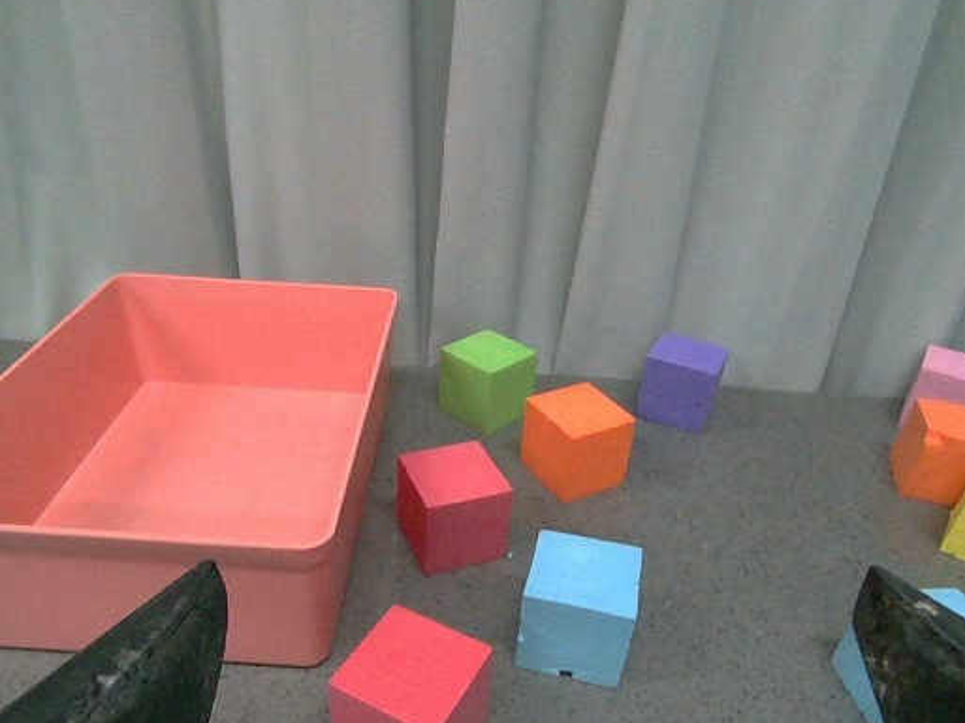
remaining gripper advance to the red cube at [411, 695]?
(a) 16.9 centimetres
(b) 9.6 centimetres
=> (a)
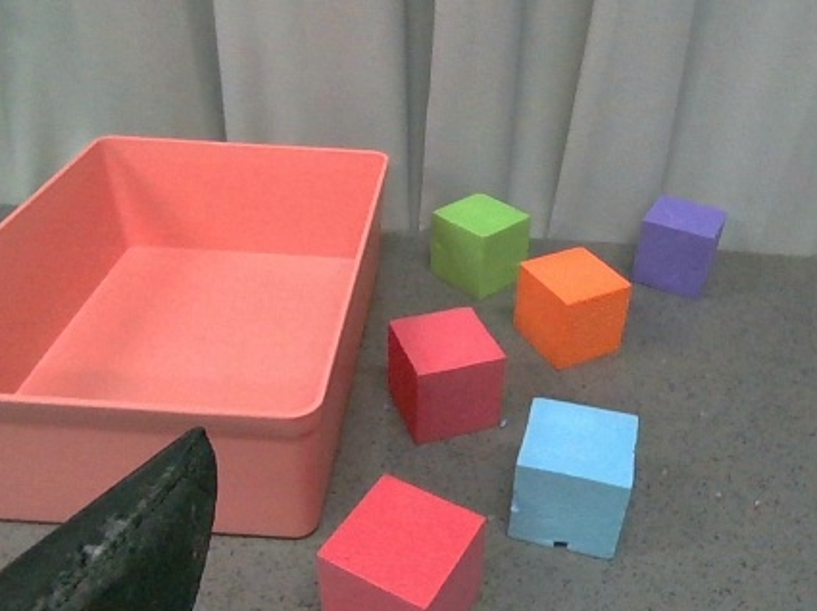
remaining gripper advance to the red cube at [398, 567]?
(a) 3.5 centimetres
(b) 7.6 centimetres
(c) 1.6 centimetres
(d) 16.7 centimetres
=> (d)
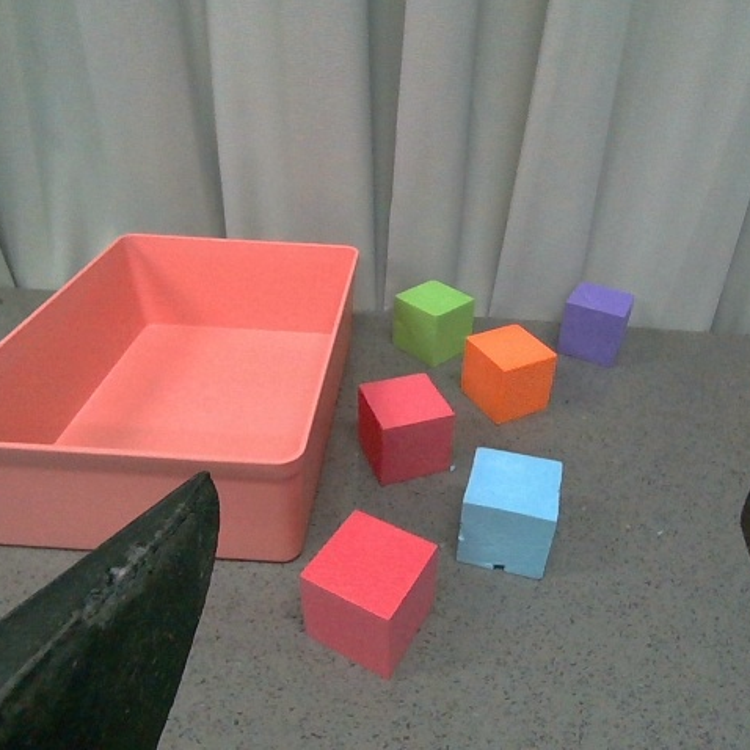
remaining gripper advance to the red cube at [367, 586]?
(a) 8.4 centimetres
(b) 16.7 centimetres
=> (b)
